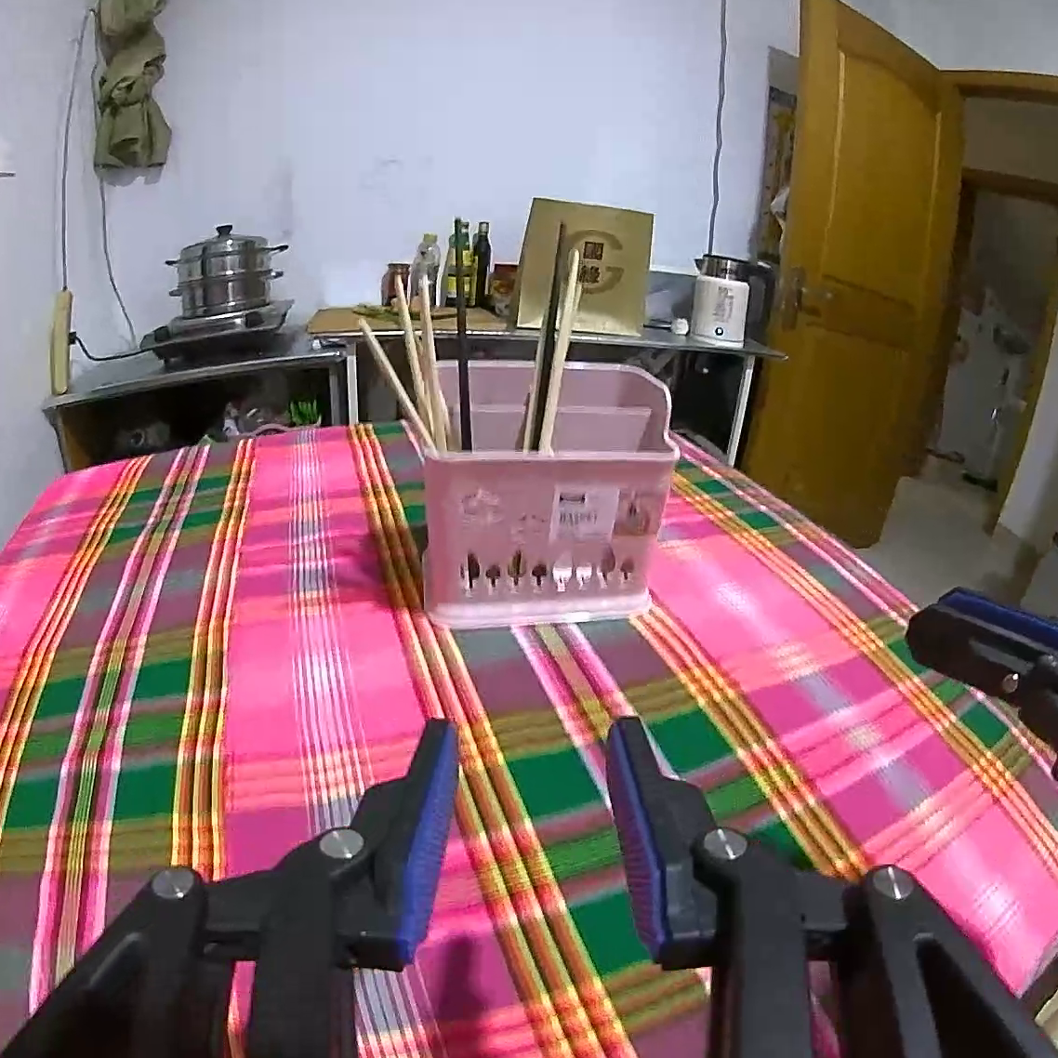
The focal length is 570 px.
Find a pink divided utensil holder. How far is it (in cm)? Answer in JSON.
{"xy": [535, 537], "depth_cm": 32.7}
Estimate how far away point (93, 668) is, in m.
0.278
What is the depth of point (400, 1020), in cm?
15.7
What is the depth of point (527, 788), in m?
0.252
